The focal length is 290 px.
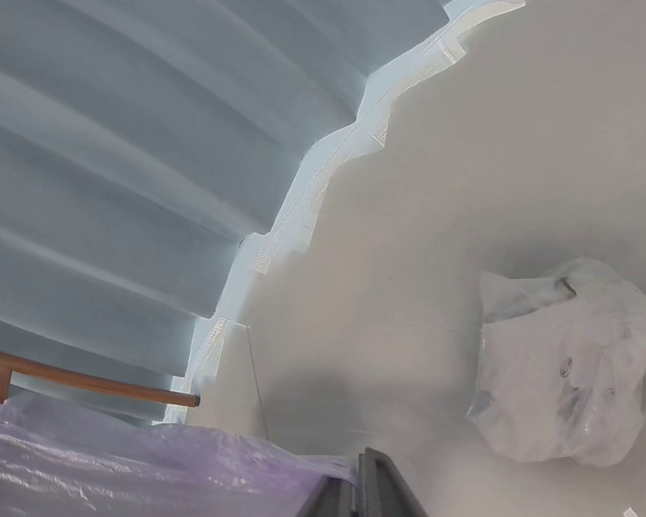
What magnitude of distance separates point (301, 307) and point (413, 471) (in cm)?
23.0

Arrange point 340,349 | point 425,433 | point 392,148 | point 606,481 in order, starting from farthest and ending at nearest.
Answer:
1. point 392,148
2. point 340,349
3. point 425,433
4. point 606,481

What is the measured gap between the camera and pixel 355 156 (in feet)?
1.385

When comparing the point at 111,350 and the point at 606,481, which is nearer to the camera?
the point at 606,481

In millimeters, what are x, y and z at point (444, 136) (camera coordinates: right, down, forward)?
(127, -137, 297)

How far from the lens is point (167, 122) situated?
0.394 m

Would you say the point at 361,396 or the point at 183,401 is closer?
the point at 361,396

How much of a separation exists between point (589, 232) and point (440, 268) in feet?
0.382

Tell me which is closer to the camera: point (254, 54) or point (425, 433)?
point (425, 433)

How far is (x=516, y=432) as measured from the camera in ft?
0.297

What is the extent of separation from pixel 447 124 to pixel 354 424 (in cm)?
32.6

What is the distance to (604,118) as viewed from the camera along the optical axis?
162 millimetres

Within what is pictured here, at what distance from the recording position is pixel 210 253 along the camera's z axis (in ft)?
1.789

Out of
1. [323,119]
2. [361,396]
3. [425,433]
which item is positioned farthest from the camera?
[323,119]

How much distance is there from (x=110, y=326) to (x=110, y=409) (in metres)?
0.244

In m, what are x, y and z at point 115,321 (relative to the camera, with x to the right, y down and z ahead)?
(-0.416, 0.108, 0.515)

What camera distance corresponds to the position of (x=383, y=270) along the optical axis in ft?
0.919

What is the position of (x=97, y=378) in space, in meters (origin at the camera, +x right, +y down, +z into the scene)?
(-0.415, 0.194, 0.432)

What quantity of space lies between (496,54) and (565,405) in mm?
393

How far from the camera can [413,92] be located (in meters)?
0.389

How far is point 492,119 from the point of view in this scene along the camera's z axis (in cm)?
25.4

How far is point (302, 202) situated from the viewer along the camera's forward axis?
487mm

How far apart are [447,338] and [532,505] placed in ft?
0.418
